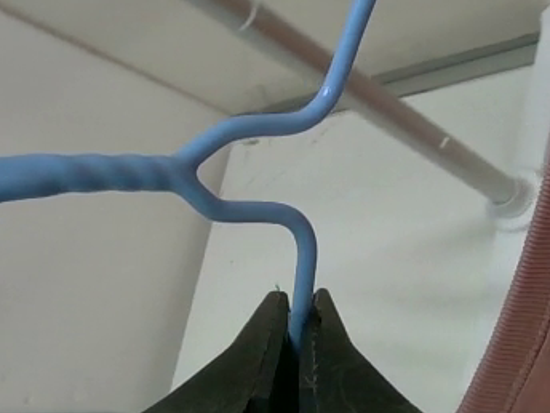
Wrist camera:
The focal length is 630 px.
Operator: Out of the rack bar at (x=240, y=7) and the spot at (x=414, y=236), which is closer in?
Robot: Going with the rack bar at (x=240, y=7).
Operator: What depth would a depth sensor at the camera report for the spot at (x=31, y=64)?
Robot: It's 833 mm away.
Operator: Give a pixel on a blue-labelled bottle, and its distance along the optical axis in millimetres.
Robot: The camera can't see the blue-labelled bottle from here.
